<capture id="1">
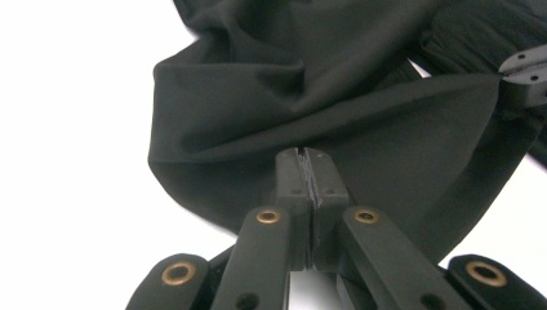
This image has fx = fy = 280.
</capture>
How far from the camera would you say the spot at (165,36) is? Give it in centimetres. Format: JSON {"estimate_cm": 16.0}
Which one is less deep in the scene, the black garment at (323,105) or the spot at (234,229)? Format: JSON {"estimate": "spot at (234,229)"}
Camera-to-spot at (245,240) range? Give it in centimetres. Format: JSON {"estimate_cm": 6.4}
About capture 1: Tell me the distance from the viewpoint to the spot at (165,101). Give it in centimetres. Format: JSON {"estimate_cm": 12.2}
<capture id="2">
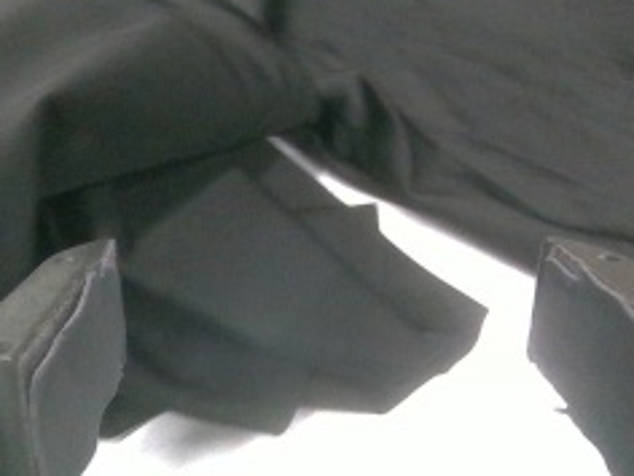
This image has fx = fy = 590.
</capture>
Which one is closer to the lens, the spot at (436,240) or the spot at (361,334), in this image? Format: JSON {"estimate": "spot at (361,334)"}
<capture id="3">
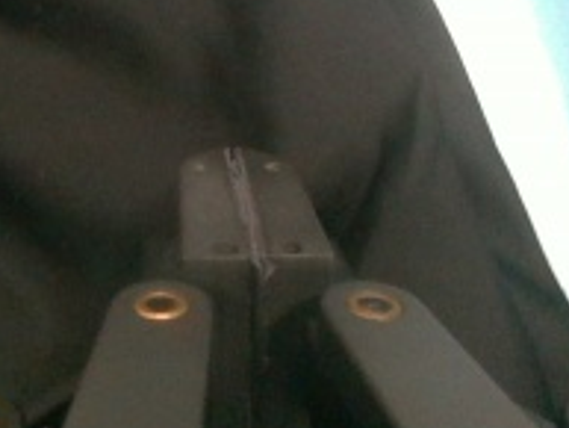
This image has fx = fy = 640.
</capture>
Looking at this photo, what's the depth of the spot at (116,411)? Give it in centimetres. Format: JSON {"estimate_cm": 5.7}
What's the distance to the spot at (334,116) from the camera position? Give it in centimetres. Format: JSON {"estimate_cm": 11.3}
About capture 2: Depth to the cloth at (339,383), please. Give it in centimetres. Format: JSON {"estimate_cm": 15.5}
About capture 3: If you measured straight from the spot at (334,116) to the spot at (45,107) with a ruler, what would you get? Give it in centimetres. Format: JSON {"estimate_cm": 4.9}
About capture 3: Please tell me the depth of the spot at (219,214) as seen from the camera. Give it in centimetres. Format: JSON {"estimate_cm": 8.9}
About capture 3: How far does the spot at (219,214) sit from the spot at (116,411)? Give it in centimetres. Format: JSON {"estimate_cm": 3.7}
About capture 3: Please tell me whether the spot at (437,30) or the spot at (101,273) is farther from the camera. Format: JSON {"estimate": "spot at (437,30)"}
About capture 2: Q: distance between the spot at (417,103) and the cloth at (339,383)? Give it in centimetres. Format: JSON {"estimate_cm": 11.7}
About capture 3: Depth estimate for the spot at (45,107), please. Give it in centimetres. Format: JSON {"estimate_cm": 9.8}
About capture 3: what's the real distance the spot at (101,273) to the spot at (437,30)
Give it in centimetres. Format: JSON {"estimate_cm": 7.5}
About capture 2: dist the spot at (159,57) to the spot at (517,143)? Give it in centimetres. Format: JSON {"estimate_cm": 14.0}
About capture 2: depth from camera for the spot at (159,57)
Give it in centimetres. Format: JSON {"estimate_cm": 14.6}
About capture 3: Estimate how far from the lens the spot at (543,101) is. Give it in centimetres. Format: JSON {"estimate_cm": 11.6}
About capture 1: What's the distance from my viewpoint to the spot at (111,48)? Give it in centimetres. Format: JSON {"estimate_cm": 14.9}
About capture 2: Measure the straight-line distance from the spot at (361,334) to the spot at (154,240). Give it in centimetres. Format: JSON {"estimate_cm": 6.2}
